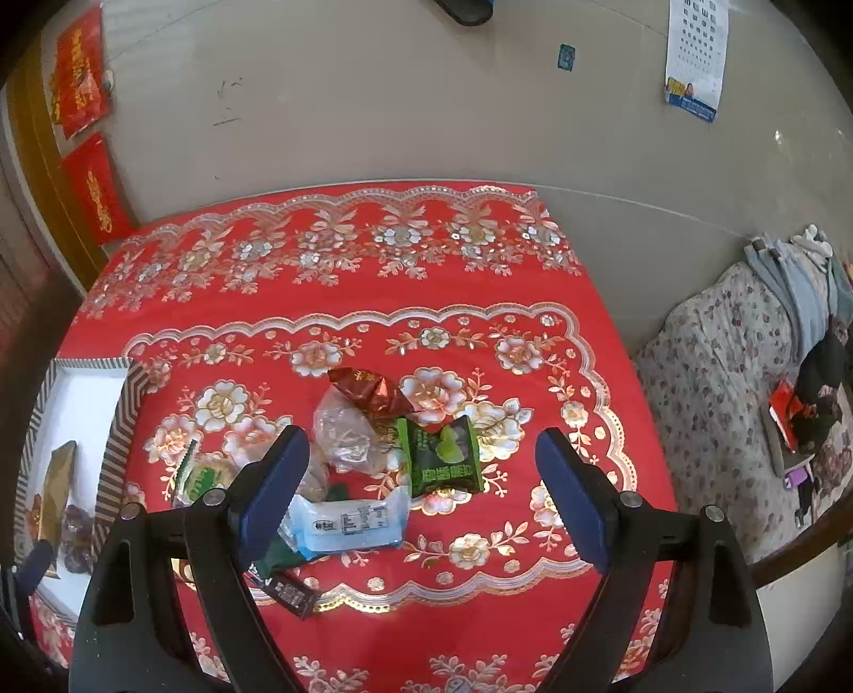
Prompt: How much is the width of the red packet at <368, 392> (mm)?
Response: 32 millimeters

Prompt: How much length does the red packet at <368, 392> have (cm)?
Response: 5.9 centimeters

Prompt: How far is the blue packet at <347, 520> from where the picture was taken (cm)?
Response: 19.1 centimeters

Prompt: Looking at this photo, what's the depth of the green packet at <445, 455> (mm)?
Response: 230 millimeters

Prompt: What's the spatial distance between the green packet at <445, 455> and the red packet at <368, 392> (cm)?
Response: 7.6 centimeters

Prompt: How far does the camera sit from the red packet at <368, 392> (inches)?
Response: 9.9 inches

